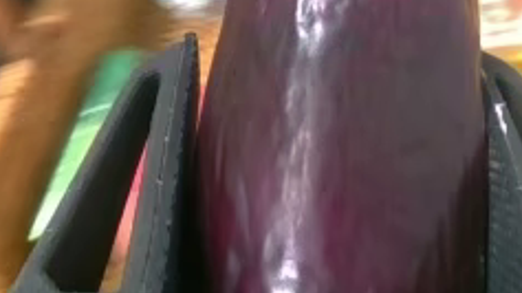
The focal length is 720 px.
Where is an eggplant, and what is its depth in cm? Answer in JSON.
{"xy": [342, 131], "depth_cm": 8.8}
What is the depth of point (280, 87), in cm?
9.1
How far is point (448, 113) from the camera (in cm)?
9.4
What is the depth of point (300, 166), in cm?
8.7
